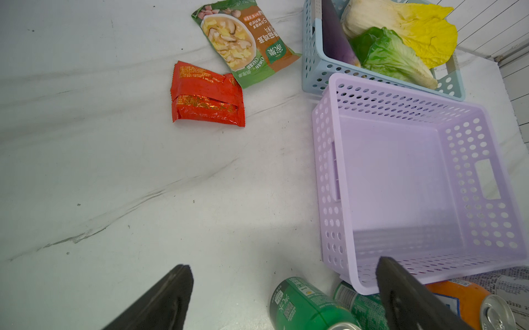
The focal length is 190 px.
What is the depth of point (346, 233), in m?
0.203
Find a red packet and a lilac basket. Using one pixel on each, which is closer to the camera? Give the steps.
Red packet: pixel (206, 94), depth: about 25.3 cm
Lilac basket: pixel (416, 197), depth: about 35.3 cm
Compare the depths: 25.3 < 35.3
Closer to the camera: red packet
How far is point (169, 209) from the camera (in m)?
0.230
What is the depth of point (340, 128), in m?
0.335
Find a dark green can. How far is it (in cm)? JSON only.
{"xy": [304, 308], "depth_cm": 17.8}
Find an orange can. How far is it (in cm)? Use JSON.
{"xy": [482, 308], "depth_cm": 19.2}
